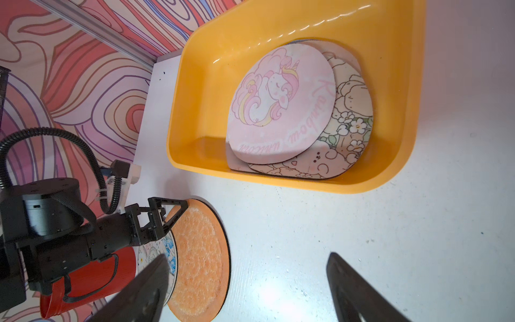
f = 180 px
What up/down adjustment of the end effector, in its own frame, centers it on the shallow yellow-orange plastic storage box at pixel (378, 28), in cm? Shift 12.6 cm up.
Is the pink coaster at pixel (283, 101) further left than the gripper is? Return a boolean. false
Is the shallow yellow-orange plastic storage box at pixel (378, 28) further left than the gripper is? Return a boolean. false
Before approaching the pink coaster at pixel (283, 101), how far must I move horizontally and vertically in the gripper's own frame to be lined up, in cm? The gripper should go 4.5 cm right and 4.3 cm up.
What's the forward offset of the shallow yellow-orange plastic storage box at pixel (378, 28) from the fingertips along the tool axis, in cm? It's 21.2 cm.
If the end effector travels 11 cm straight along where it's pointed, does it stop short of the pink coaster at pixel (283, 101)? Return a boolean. true
